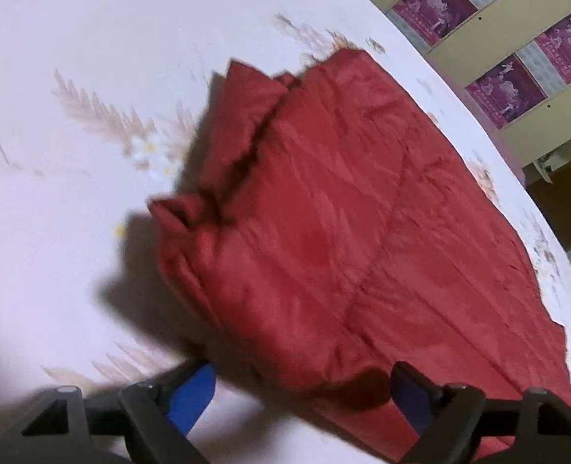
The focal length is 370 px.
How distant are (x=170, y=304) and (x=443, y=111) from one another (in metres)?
0.567

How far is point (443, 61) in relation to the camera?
2.179 m

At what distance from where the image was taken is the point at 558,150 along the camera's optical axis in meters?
2.429

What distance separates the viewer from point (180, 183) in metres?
0.192

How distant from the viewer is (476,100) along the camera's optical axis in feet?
7.307

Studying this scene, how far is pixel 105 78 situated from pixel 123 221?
10.3cm

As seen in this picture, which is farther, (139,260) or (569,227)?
(569,227)

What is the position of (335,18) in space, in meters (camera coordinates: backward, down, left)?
(-0.486, -0.324, -0.069)

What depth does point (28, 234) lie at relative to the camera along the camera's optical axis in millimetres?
132

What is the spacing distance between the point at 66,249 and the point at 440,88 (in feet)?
2.237

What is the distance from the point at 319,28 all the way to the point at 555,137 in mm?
2512

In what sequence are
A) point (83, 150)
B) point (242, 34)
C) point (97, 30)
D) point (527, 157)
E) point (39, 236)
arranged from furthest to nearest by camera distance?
point (527, 157), point (242, 34), point (97, 30), point (83, 150), point (39, 236)

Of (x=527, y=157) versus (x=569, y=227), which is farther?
(x=569, y=227)

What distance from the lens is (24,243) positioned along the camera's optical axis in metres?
0.129

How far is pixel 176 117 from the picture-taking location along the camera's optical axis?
0.213 meters

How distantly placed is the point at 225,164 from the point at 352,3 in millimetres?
574

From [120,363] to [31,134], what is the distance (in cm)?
12.3

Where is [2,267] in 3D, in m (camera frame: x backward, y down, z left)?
(-0.119, 0.010, 0.117)

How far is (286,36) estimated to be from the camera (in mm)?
362

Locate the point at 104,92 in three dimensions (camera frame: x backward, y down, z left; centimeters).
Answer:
(-19.0, -8.6, 10.7)

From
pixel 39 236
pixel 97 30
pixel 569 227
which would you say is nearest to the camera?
pixel 39 236

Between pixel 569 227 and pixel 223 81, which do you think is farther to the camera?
pixel 569 227

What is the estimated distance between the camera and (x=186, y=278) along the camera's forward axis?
116 mm
